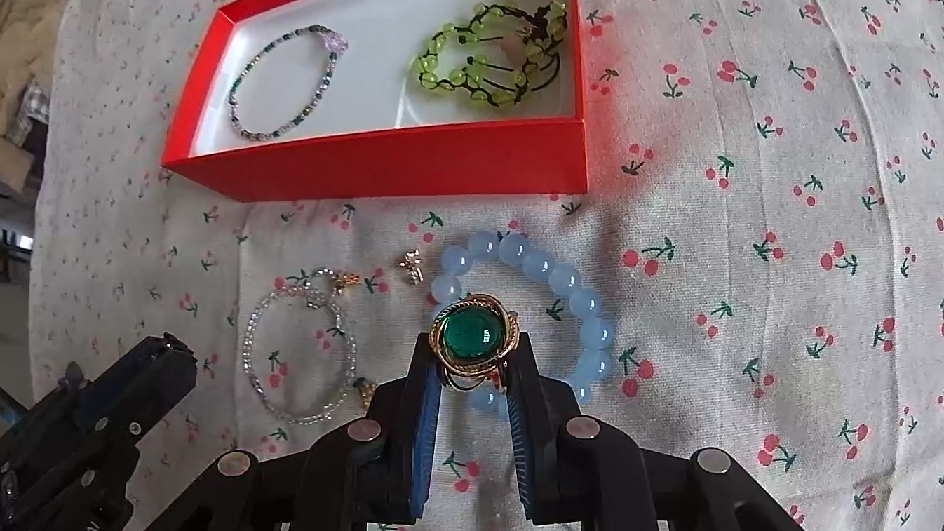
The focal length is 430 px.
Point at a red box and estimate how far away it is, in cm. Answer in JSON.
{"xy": [532, 153], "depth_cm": 13.0}
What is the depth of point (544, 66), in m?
0.13
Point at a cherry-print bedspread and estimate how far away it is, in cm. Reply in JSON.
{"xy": [809, 229], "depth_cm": 12.6}
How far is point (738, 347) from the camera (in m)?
0.13
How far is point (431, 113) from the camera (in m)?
0.15
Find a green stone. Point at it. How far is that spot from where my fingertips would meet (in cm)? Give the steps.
Where the fingertips would meet: pixel (479, 354), depth ≈ 12.9 cm
Green stone: pixel (470, 331), depth ≈ 10.6 cm
Forward = object depth − fingertip depth = 10.6 − 12.9 = -2.3 cm
Right of the fingertips ≈ -0.2 cm
Down from the fingertips ≈ -1.3 cm
Straight-line distance = √(forward² + right² + down²) = √((-2.3)² + (-0.2)² + (-1.3)²) = 2.6 cm
